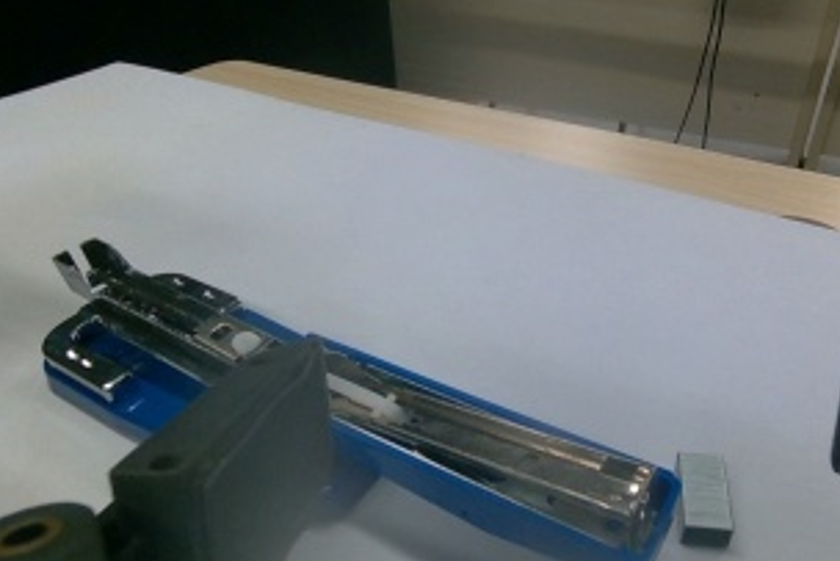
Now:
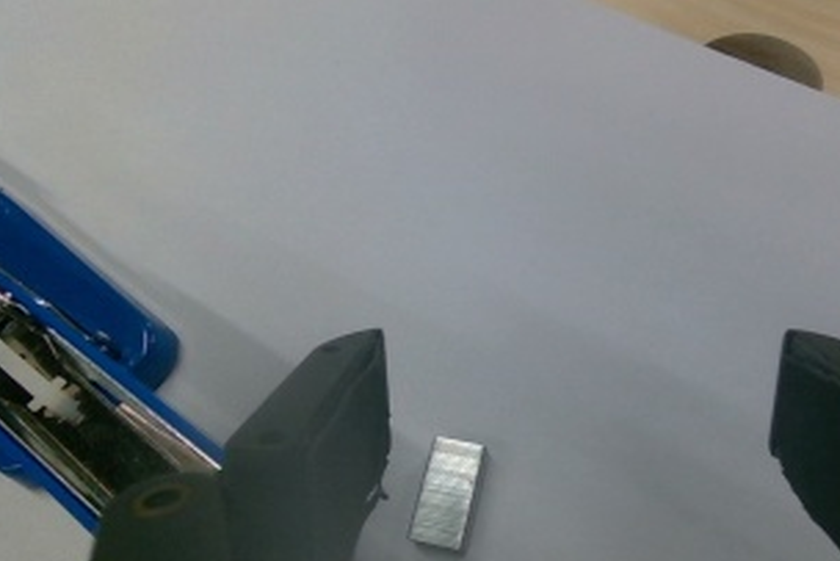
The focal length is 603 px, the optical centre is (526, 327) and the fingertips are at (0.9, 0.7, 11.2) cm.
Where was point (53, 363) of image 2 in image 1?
[382, 387]
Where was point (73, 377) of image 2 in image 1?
[403, 394]
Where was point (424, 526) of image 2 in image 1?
[696, 516]
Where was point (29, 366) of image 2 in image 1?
[364, 389]
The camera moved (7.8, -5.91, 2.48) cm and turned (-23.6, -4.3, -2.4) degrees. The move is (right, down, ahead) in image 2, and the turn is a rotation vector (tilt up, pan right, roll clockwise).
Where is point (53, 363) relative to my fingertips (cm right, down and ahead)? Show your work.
In image 1: (382, 387)
Lens distortion: small
Corrected for the turn = (382, 387) rotated by (23.6, 4.3, 2.4) degrees = (427, 128)
Parallax in x = 427 - 53 = 374 px
Pixels from centre = 427 - 526 = -99 px
Depth = (focal length * move right - pixels from centre * move ahead) / parallax = (603 * 7.8 - (-99) * 2.48) / 374 = (4703.4 - (-245.52)) / 374 = 4948.92 / 374 = 13.2 cm
Right of the camera = (x - centre x) * depth / focal length = (53 - 526) * 13.2 / 603 = -10.4 cm
Down from the camera = (y - centre y) * depth / focal length = (363 - 327) * 13.2 / 603 = 0.8 cm
From the fingertips = (right, down, depth) - fingertips = (-10.4, 0.8, 13.2) - (0.9, 0.7, 11.2) = (-11.3, 0.1, 2.0) cm
Between the fingers? no
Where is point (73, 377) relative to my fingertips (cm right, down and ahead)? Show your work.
In image 1: (403, 394)
Lens distortion: small
Corrected for the turn = (403, 394) rotated by (23.6, 4.3, 2.4) degrees = (449, 136)
Parallax in x = 449 - 73 = 376 px
Pixels from centre = 449 - 526 = -77 px
Depth = (focal length * move right - pixels from centre * move ahead) / parallax = (603 * 7.8 - (-77) * 2.48) / 376 = (4703.4 - (-190.96)) / 376 = 4894.36 / 376 = 13.0 cm
Right of the camera = (x - centre x) * depth / focal length = (73 - 526) * 13.0 / 603 = -9.8 cm
Down from the camera = (y - centre y) * depth / focal length = (377 - 327) * 13.0 / 603 = 1.1 cm
From the fingertips = (right, down, depth) - fingertips = (-9.8, 1.1, 13.0) - (0.9, 0.7, 11.2) = (-10.7, 0.4, 1.8) cm
Between the fingers? no
